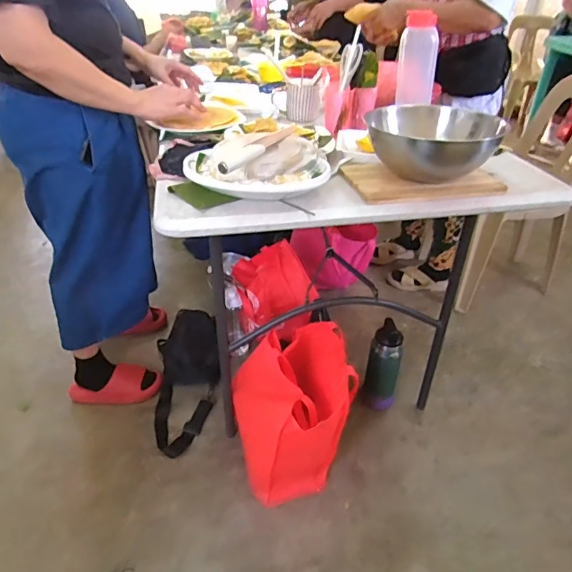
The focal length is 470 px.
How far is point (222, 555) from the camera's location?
1.059m

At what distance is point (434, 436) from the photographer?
133.5 cm

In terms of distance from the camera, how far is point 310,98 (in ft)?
4.110

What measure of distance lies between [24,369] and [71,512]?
0.585 meters

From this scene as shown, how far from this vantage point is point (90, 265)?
121.8 centimetres

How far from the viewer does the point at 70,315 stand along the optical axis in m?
1.262

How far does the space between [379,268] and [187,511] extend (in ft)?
4.305

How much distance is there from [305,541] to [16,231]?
1904mm

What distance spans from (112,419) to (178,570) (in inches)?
19.06

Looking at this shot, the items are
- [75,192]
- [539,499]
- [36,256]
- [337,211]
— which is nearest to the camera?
[337,211]

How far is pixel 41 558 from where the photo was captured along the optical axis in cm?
104.8

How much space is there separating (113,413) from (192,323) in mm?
368

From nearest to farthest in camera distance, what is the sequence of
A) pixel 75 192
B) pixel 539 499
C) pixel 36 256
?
pixel 75 192 → pixel 539 499 → pixel 36 256

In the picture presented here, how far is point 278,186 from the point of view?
0.780 metres

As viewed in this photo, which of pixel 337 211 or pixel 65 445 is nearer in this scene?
pixel 337 211

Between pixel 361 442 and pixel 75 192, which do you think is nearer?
pixel 75 192

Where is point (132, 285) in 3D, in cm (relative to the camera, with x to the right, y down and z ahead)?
(-44.9, -0.1, 136.6)

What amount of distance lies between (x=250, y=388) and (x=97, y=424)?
20.69 inches

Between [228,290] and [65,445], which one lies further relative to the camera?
[228,290]

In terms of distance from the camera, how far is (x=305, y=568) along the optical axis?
1025 mm

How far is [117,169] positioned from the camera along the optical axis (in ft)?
3.669

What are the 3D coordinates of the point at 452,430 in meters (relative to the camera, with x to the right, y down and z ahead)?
(0.472, 0.410, 1.323)

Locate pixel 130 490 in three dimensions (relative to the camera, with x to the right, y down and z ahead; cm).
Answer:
(-39.2, 51.5, 117.4)
